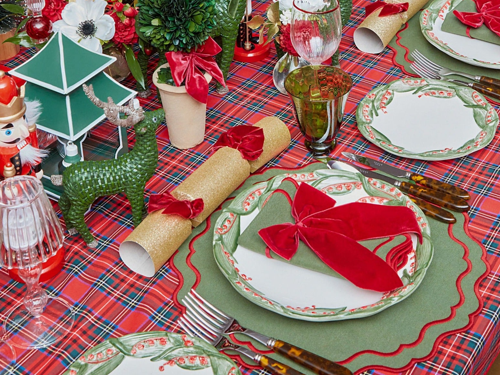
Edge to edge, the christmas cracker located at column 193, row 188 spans 6 centimeters.
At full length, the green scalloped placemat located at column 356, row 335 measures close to 38 centimeters.
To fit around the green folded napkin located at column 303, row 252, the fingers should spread 11 centimeters.
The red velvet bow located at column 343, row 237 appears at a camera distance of 142 centimeters.
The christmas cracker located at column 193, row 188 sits 150 centimeters from the camera.
